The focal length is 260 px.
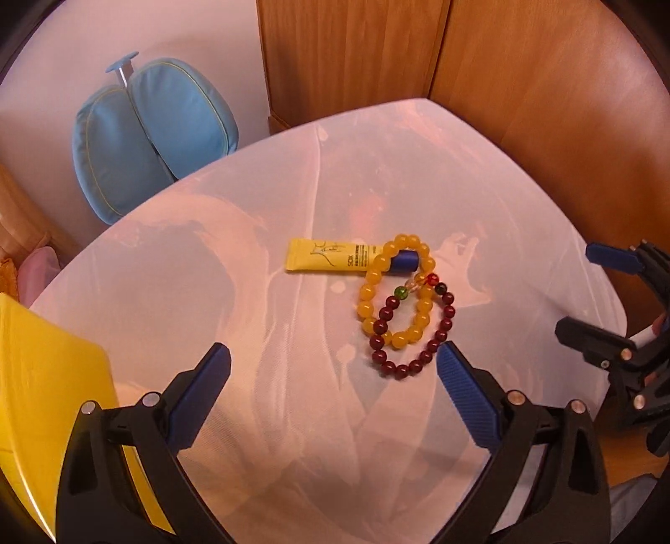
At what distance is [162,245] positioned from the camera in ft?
0.68

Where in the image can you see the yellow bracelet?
(396,293)

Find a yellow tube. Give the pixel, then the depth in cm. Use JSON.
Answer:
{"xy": [331, 260], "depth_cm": 18.8}

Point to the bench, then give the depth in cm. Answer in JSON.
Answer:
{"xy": [260, 335], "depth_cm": 17.5}

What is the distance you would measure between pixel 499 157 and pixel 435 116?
0.377 ft

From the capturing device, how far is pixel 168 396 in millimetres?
67

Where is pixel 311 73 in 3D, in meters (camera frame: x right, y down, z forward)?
(-0.058, -0.571, 0.562)

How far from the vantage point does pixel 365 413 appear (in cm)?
15.2

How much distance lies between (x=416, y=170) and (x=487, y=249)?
0.372 ft

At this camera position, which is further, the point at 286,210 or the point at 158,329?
the point at 286,210

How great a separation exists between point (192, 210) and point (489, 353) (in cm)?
29.7

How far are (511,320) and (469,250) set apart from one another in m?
0.07

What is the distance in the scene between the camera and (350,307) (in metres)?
0.18

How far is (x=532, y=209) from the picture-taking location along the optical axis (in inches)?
9.40

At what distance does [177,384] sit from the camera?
0.07 meters

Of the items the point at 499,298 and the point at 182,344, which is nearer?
the point at 182,344

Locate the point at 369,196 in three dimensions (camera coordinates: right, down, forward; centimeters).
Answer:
(3.5, -7.4, 23.3)

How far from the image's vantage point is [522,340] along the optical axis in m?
0.17

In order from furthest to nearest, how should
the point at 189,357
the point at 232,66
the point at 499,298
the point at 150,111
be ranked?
the point at 232,66 > the point at 150,111 > the point at 499,298 > the point at 189,357

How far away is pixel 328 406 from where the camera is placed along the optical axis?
0.15 m
